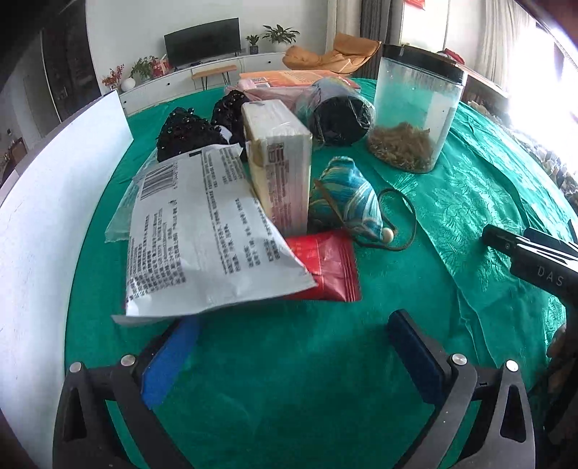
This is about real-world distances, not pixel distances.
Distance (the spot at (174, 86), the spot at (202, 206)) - 283.9 cm.
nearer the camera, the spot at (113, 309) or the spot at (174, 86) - The spot at (113, 309).
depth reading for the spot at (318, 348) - 10.6 cm.
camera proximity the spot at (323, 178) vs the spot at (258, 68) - The spot at (323, 178).
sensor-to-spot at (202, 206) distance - 10.3 cm.
